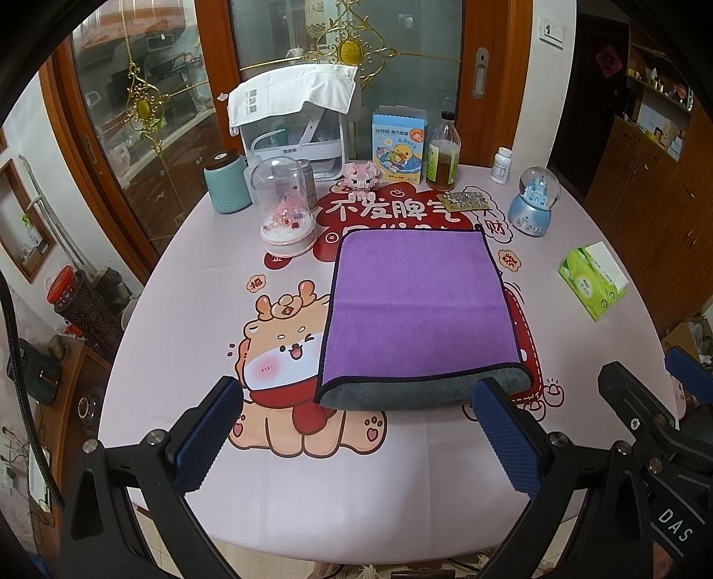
The depth of the worktop seen at column 187, row 285 is 18.2 inches.
The surface at column 482, row 348 sits 14.3 inches from the camera.
The distance from the surface at column 125, row 296 to the surface at column 162, row 154 is 37.4 inches.
